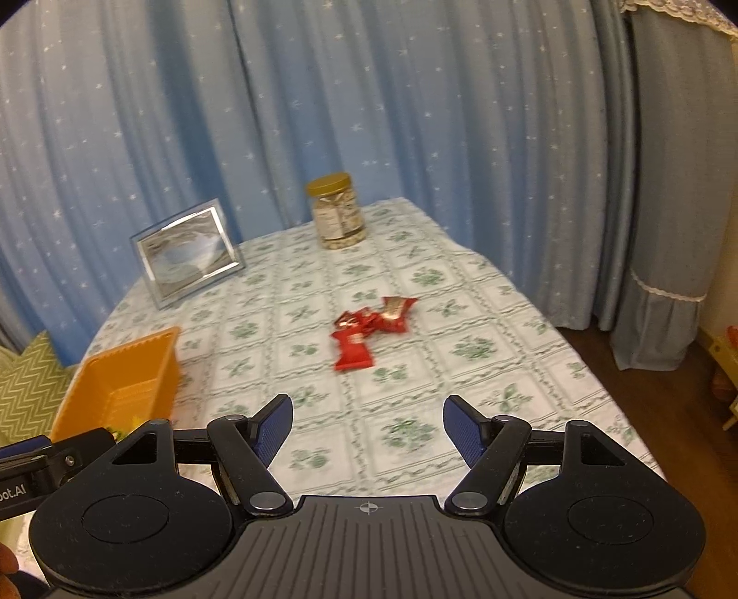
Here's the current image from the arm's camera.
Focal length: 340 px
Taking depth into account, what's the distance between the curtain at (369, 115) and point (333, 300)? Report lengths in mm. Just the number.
555
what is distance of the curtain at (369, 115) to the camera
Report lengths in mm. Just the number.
785
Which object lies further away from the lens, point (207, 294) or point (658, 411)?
point (658, 411)
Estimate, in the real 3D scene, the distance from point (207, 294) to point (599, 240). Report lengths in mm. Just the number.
1330
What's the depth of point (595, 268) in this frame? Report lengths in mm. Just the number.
1171
